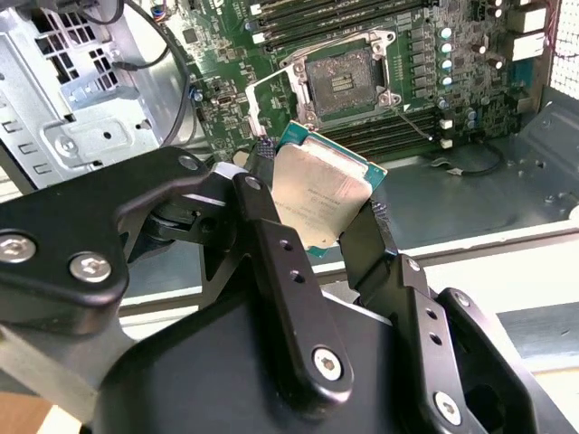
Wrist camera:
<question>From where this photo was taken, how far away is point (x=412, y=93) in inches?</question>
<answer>13.1 inches</answer>
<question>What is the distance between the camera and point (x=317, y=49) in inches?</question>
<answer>12.1 inches</answer>
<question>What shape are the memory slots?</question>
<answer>They are long, thin and straight.</answer>
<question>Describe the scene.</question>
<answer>A black gripper holds a processor with a metal lid and green edges inside an open computer case. Behind it is a green motherboard with an open, empty CPU socket and long memory slots. A silver metal bay and some dark cables are at the upper left.</answer>
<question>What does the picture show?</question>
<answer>A robot gripper is holding a CPU near a green motherboard in an open computer case.</answer>
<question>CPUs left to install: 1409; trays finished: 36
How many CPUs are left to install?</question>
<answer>There are 1409 CPUs left to install.</answer>
